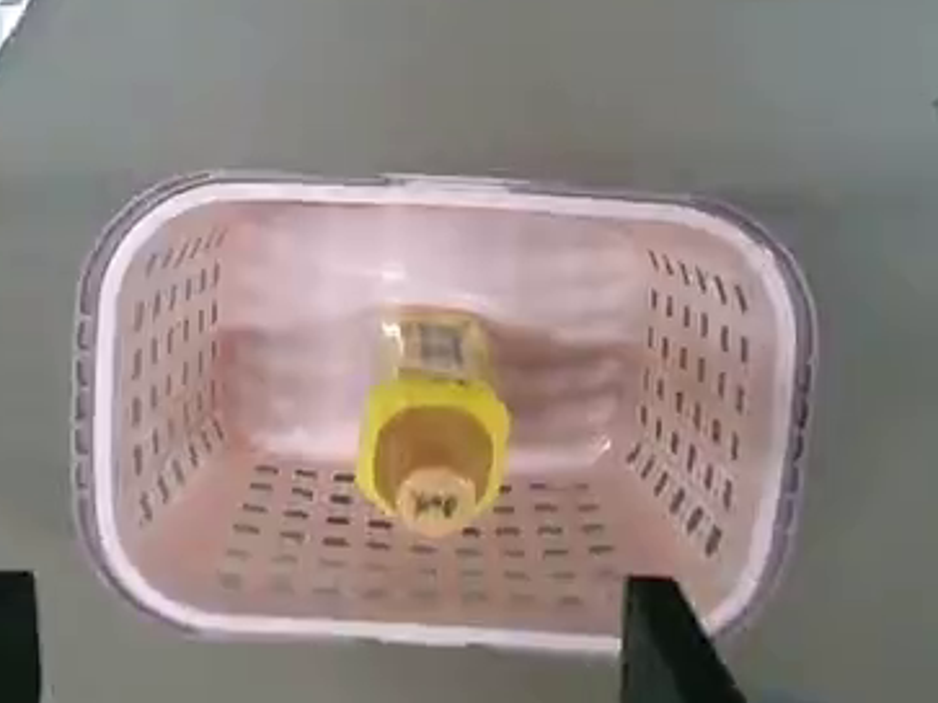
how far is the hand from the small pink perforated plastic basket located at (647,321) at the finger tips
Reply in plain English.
About 42.6 cm straight-line.

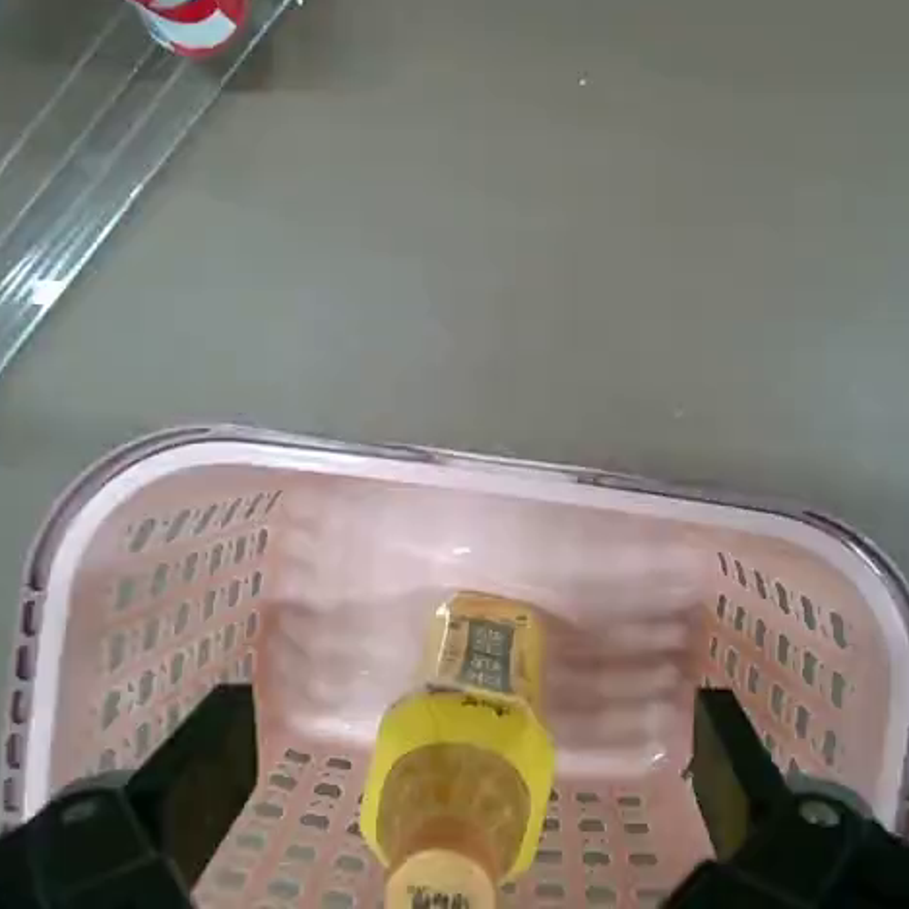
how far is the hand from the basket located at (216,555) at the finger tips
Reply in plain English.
About 22.5 cm straight-line.

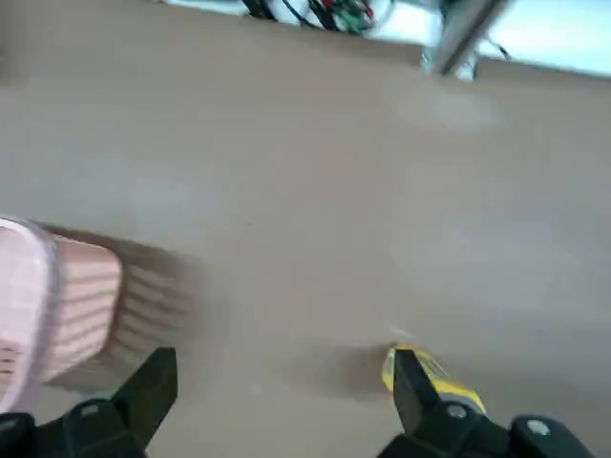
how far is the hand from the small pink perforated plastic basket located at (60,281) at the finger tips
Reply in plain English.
About 28.6 cm straight-line.

